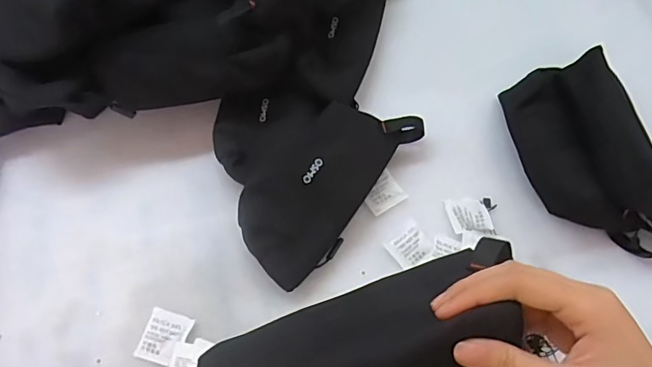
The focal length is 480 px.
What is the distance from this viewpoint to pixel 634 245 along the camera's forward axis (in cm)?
44.9

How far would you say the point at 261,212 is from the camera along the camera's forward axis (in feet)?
1.39

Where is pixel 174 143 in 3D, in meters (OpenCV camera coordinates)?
(-0.158, -0.042, 0.501)

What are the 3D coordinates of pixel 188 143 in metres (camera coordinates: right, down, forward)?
(-0.143, -0.041, 0.499)

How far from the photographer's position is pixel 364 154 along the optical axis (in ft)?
1.51

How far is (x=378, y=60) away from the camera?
55.8cm

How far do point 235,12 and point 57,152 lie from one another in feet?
0.77

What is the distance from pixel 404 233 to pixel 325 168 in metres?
0.10

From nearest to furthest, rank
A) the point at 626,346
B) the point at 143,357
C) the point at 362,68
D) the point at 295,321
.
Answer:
the point at 626,346, the point at 295,321, the point at 143,357, the point at 362,68

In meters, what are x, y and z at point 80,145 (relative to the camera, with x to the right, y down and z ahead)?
(-0.257, -0.040, 0.502)

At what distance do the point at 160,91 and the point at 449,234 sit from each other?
0.32m

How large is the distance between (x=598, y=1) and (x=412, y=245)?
419mm

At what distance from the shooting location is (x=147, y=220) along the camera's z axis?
46.1 cm

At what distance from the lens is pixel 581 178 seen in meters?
0.46

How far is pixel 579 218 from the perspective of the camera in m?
0.46

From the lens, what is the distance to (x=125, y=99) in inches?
18.25

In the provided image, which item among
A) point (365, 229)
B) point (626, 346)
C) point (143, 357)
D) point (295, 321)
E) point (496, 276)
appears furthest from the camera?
point (365, 229)

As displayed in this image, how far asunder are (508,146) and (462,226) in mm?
98

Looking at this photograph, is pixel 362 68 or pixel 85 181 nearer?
pixel 85 181

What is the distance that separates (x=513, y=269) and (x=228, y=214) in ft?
0.92

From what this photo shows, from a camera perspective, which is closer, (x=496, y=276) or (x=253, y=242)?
(x=496, y=276)

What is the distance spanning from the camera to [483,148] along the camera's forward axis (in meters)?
0.49

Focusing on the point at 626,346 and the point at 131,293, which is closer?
the point at 626,346
